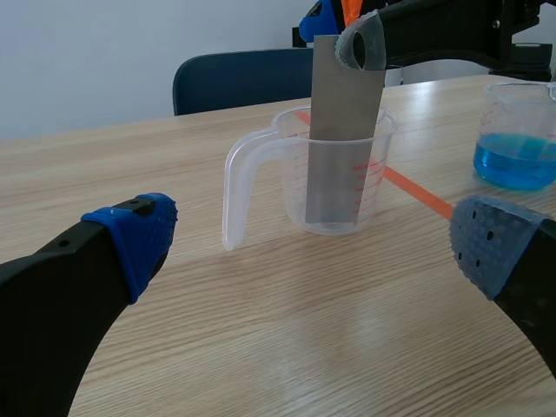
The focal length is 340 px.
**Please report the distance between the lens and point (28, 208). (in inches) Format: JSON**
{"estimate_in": 13.0}

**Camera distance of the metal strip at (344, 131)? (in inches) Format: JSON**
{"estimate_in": 9.3}

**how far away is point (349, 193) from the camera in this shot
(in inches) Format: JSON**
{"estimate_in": 9.9}

